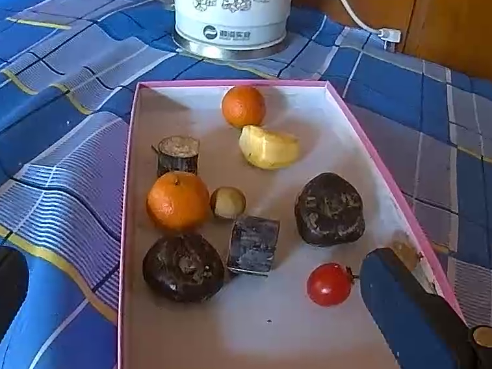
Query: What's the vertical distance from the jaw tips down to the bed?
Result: 4.1 in
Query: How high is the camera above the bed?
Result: 8.2 in
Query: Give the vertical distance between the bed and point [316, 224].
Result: 0.8 in
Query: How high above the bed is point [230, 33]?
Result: 1.2 in
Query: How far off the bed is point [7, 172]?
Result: 0.0 in
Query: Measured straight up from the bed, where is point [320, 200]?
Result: 1.1 in
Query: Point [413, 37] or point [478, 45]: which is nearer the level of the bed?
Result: point [413, 37]
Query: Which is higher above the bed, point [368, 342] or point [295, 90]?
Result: point [295, 90]
